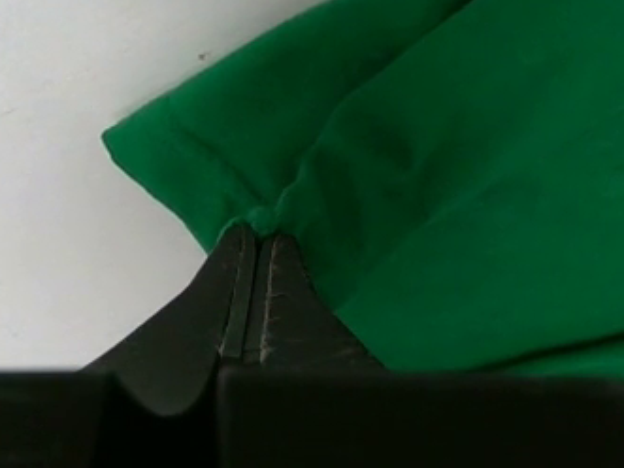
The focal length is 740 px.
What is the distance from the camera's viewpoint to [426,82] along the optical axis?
0.547 ft

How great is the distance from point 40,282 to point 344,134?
0.376 ft

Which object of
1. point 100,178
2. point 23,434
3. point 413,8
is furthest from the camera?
point 100,178

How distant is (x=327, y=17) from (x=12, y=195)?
4.24 inches

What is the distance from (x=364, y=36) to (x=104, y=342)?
140 mm

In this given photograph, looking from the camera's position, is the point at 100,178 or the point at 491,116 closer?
the point at 491,116

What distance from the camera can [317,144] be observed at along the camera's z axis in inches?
7.06

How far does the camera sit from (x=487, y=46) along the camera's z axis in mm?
160

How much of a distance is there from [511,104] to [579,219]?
44 mm

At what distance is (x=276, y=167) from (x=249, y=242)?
5.6cm

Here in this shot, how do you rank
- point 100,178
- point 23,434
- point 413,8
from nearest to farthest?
point 23,434
point 413,8
point 100,178

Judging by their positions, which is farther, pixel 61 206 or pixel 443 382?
pixel 61 206

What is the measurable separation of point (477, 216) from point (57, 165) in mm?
115

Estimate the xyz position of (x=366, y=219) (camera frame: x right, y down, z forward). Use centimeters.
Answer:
(1.4, -0.4, 18.7)

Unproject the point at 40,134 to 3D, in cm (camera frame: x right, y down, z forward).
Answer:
(-7.3, -2.7, 19.5)

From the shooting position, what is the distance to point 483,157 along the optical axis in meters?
0.181

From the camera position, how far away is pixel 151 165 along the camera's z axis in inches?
7.54

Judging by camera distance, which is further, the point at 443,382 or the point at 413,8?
the point at 413,8

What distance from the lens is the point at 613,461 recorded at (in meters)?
0.033

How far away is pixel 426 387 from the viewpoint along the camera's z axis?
34 millimetres

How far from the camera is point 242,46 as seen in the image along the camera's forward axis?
0.172 meters

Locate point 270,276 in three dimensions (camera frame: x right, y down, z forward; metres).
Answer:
(-0.006, 0.006, 0.116)

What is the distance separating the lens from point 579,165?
0.185 m
